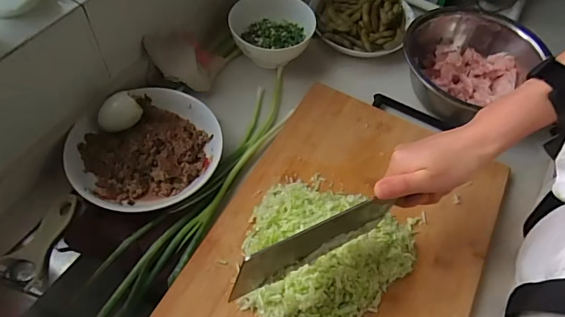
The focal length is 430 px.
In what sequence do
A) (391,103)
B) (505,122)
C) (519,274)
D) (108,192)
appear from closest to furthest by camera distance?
1. (505,122)
2. (519,274)
3. (108,192)
4. (391,103)

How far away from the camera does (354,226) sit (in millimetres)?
422

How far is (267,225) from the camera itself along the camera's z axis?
491 millimetres

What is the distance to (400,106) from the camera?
0.644 meters

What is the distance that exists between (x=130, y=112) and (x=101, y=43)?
96mm

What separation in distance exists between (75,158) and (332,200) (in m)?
0.320

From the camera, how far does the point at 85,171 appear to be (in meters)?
0.529

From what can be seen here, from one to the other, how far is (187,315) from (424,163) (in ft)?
0.931

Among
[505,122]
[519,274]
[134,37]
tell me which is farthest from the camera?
[134,37]

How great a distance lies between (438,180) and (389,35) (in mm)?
390

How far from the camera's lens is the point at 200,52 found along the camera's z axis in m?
0.650

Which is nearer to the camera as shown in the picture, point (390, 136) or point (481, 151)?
point (481, 151)

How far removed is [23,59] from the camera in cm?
52.8

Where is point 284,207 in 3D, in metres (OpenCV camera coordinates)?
(0.002, 0.057, 0.503)

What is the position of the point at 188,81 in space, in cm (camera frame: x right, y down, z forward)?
(-13.5, -11.1, 61.7)

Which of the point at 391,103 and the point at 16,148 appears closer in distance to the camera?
the point at 16,148

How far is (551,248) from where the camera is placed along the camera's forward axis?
413mm

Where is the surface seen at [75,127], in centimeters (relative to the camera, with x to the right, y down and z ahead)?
(-26.3, -3.9, 54.6)

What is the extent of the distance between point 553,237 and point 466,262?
0.345 ft

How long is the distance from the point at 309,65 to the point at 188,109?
0.206 meters

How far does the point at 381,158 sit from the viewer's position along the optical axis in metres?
0.576

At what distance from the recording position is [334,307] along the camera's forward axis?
449 millimetres

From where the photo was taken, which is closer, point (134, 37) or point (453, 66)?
point (134, 37)
